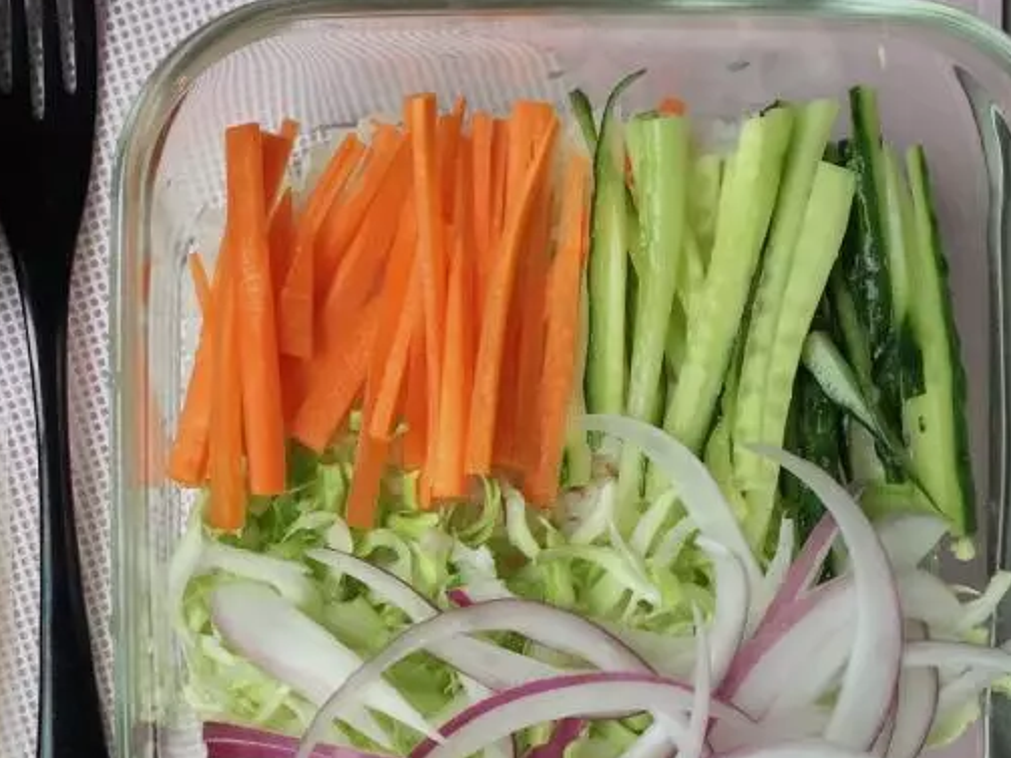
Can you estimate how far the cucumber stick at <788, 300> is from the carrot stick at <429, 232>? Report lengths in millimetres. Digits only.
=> 67
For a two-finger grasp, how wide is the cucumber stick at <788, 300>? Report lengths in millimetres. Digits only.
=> 11
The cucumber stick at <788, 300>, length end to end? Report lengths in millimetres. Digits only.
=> 80
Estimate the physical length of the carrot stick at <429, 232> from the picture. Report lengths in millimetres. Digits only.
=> 58
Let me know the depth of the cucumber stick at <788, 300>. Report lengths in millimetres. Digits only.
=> 417
